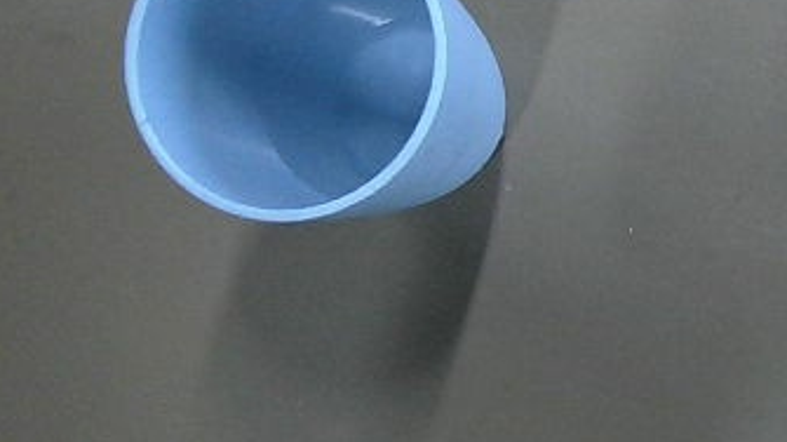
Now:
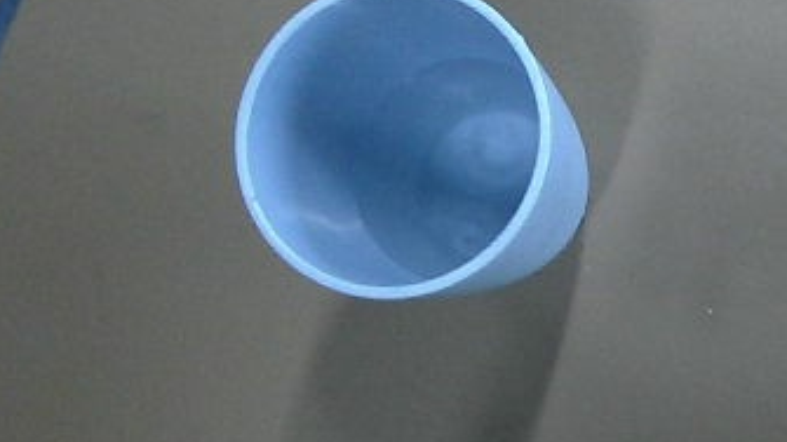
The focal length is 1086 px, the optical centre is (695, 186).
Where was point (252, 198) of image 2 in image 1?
[144, 121]
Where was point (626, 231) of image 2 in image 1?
[546, 151]
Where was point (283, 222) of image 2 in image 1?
[179, 145]
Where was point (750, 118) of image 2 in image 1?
[671, 36]
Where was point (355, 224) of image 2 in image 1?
[262, 146]
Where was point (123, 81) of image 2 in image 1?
out of view
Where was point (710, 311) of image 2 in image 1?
[631, 230]
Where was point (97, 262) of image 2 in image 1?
[12, 184]
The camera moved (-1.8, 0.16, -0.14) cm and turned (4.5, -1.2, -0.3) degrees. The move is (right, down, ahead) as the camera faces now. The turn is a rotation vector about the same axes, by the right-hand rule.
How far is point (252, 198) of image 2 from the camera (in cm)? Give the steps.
In image 1: (144, 121)
Lens distortion: small
With the camera's turn undone = (144, 121) rotated by (-4.5, 1.2, 0.3) degrees = (173, 204)
Shift in x = 173 − 252 = -79 px
Pixels from centre = 173 − 695 = -522 px
Depth = (focal length × move right − pixels from centre × move ahead) ÷ shift = (1086 × (-1.8) − (-522) × (-0.14)) ÷ (-79) = (-1954.8 − 73.08) ÷ (-79) = -2027.88 ÷ (-79) = 25.7 cm
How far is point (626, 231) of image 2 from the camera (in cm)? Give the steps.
In image 1: (546, 151)
Lens distortion: small
With the camera's turn undone = (546, 151) rotated by (-4.5, 1.2, 0.3) degrees = (569, 236)
Shift in x = 569 − 626 = -57 px
Pixels from centre = 569 − 695 = -126 px
Depth = (focal length × move right − pixels from centre × move ahead) ÷ shift = (1086 × (-1.8) − (-126) × (-0.14)) ÷ (-57) = (-1954.8 − 17.64) ÷ (-57) = -1972.44 ÷ (-57) = 34.6 cm
